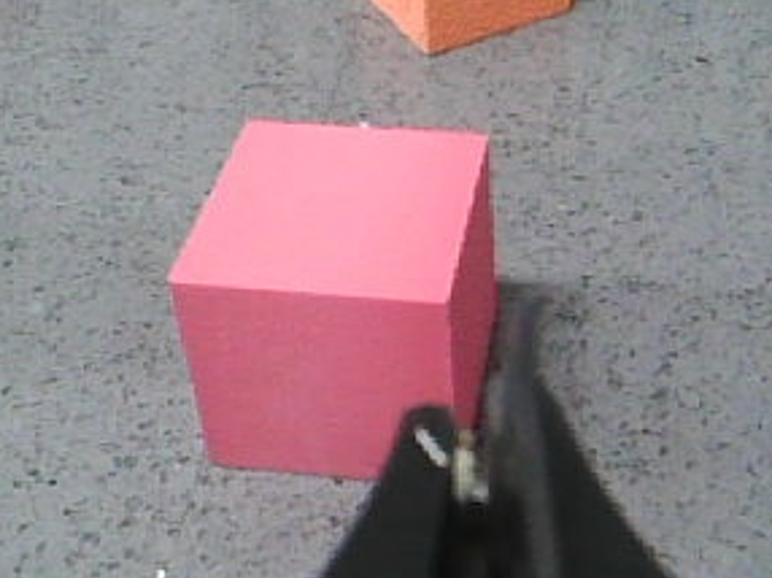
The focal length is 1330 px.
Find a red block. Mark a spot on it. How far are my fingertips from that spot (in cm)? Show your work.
Where the fingertips would meet: pixel (492, 504), depth ≈ 11.7 cm
Red block: pixel (333, 279), depth ≈ 28.3 cm
Forward = object depth − fingertip depth = 28.3 − 11.7 = 16.6 cm
Right of the fingertips ≈ -3.0 cm
Down from the fingertips ≈ -0.2 cm
Straight-line distance = √(forward² + right² + down²) = √(16.6² + (-3.0)² + (-0.2)²) = 16.9 cm
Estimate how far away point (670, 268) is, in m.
0.369
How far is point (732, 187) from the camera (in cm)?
39.7
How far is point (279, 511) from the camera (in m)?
0.308
